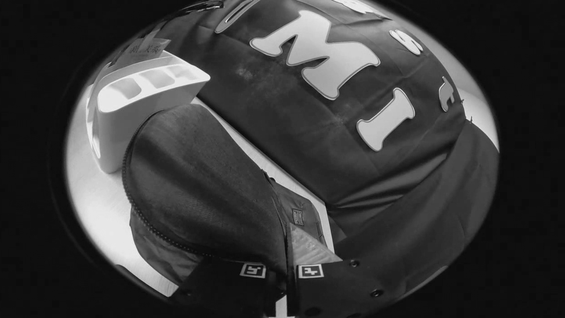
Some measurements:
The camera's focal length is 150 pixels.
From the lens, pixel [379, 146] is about eighteen inches away.
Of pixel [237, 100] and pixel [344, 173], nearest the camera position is pixel [237, 100].
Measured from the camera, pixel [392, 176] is twenty inches away.
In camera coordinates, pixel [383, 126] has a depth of seventeen inches.
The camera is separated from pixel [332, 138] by nineteen inches.
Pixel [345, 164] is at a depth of twenty inches.
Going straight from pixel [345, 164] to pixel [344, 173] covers two inches.
